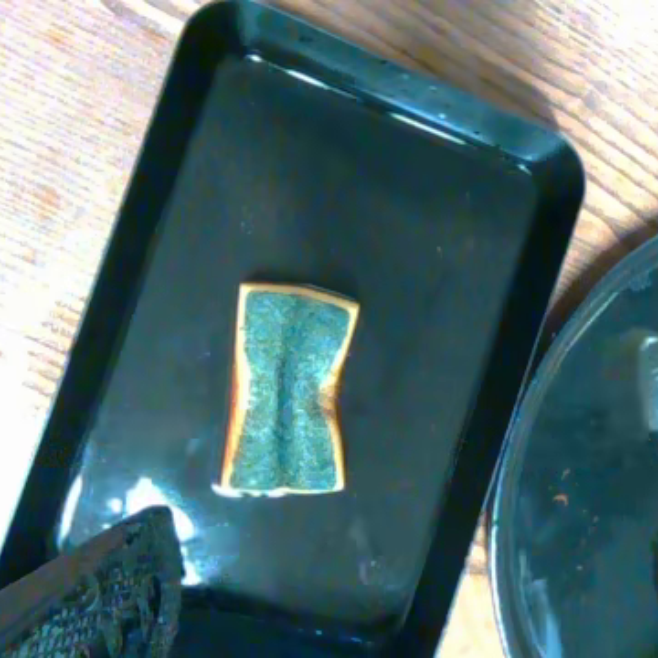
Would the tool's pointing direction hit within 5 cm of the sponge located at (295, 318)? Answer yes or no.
No

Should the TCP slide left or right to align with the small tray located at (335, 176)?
Relative to the end effector, the small tray located at (335, 176) falls on the left.

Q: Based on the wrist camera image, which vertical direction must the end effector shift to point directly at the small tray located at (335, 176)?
To line up on the small tray located at (335, 176), the camera view shows the gripper should go up.

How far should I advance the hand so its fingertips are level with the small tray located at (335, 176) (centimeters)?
The gripper's remaining advance to be level with the small tray located at (335, 176) is 22.2 cm.

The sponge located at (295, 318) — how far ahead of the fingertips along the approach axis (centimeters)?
The approach depth from the fingertips to the sponge located at (295, 318) is about 16.9 cm.

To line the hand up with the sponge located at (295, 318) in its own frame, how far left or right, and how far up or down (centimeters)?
The in-plane displacement from the gripper axis to the sponge located at (295, 318) amounts to 5.5 cm left and 4.0 cm down.

